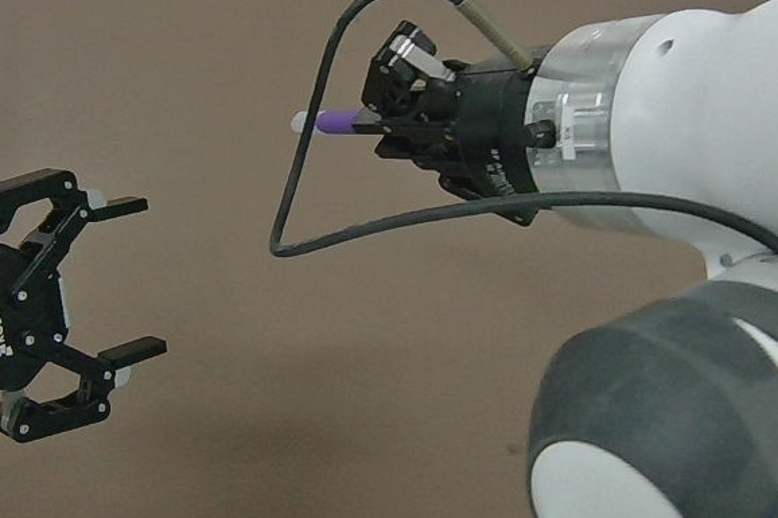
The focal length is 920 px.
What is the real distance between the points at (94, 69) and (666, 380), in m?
0.740
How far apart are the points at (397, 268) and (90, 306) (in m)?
0.289
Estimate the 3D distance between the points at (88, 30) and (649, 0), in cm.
55.6
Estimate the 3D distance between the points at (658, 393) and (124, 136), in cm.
71.0
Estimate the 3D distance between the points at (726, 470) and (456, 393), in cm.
62.3
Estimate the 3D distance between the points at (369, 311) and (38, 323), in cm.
39.1
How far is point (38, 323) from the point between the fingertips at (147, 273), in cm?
8.1
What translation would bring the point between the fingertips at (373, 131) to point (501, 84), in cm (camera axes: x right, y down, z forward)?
5.3, -1.1, -15.1
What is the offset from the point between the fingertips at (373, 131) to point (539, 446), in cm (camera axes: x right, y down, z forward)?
4.6, 11.5, -27.1
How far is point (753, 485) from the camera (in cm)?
24.2
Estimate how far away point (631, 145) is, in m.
0.332
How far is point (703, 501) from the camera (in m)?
0.245
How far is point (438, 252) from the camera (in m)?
0.881
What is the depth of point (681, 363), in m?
0.260
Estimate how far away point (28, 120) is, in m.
0.888
